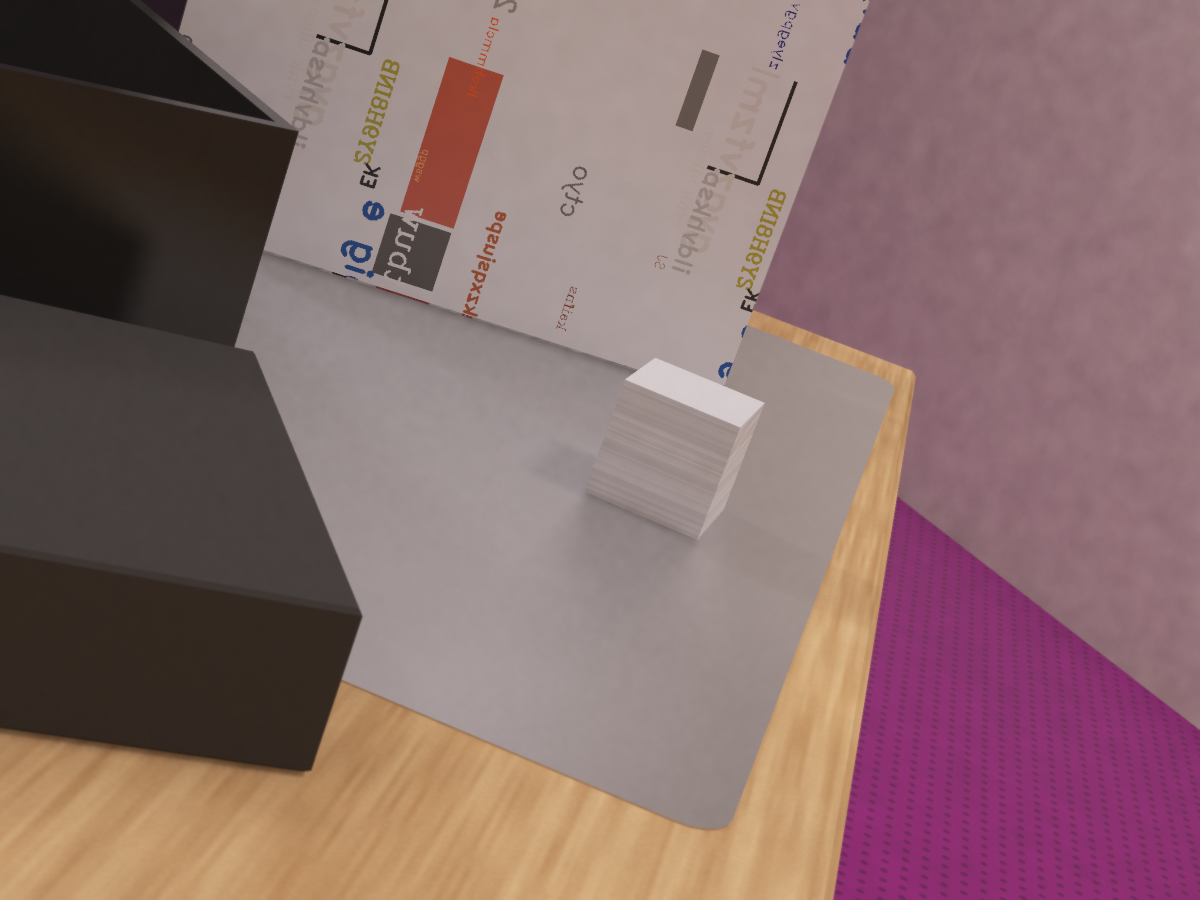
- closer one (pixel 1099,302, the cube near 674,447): cube near 674,447
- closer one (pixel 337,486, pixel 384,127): pixel 337,486
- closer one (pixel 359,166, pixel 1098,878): pixel 359,166
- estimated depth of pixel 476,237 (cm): 58.6
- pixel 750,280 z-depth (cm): 59.3
